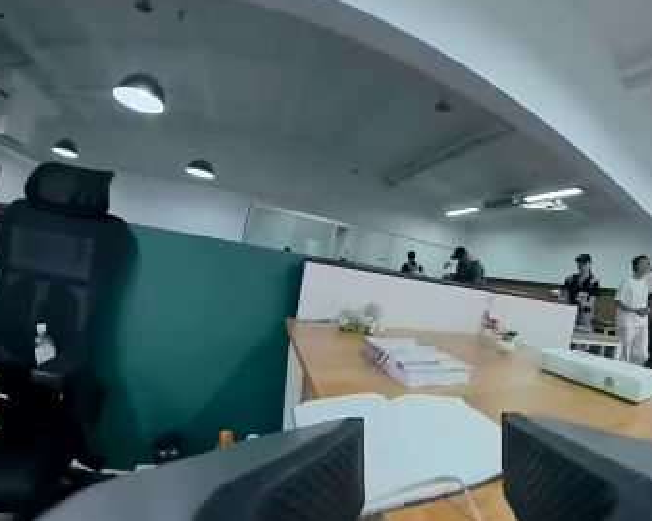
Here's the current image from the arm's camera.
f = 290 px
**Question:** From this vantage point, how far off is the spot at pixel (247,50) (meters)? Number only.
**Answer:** 3.21

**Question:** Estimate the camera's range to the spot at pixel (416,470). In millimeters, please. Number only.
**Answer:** 234

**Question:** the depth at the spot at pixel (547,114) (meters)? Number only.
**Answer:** 1.42

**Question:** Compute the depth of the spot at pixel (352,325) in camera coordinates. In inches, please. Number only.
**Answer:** 37

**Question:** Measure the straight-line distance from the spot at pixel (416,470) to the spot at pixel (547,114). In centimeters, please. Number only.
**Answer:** 214

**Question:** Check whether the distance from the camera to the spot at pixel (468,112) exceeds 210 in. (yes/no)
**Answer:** no

